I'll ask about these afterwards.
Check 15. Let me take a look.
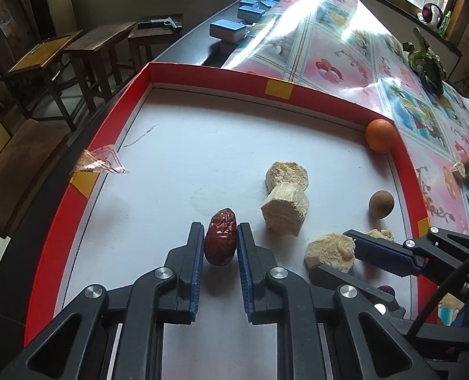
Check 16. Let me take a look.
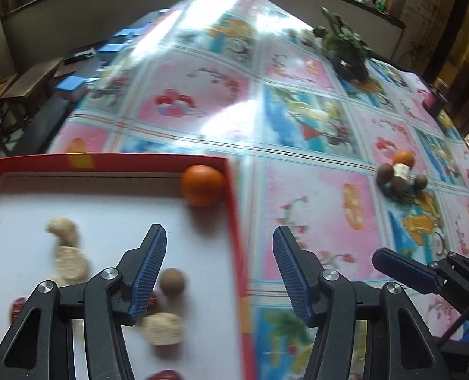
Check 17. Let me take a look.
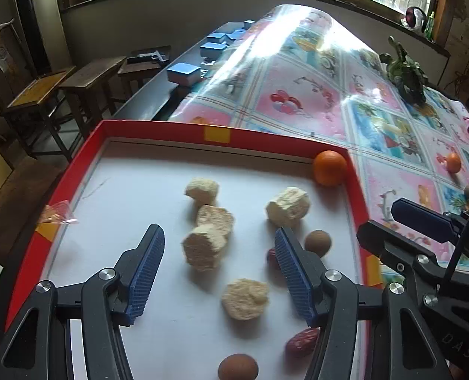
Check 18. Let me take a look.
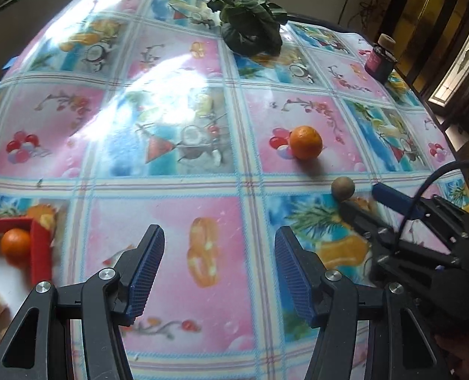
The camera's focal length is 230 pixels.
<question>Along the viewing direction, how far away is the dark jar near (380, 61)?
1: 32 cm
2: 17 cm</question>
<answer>1</answer>
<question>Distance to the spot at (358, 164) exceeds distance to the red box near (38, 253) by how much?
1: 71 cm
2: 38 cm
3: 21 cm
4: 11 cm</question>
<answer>4</answer>
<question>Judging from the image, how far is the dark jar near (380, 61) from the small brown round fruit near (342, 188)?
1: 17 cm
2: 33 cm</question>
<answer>2</answer>
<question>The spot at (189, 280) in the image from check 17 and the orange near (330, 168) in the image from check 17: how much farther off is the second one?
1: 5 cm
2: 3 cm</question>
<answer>1</answer>
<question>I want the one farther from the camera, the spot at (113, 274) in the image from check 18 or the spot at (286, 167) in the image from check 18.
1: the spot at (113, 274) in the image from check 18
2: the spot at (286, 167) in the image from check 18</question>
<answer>2</answer>
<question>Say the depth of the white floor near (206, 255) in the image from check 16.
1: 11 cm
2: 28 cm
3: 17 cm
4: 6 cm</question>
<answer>3</answer>
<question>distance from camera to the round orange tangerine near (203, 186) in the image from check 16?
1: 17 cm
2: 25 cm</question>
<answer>1</answer>
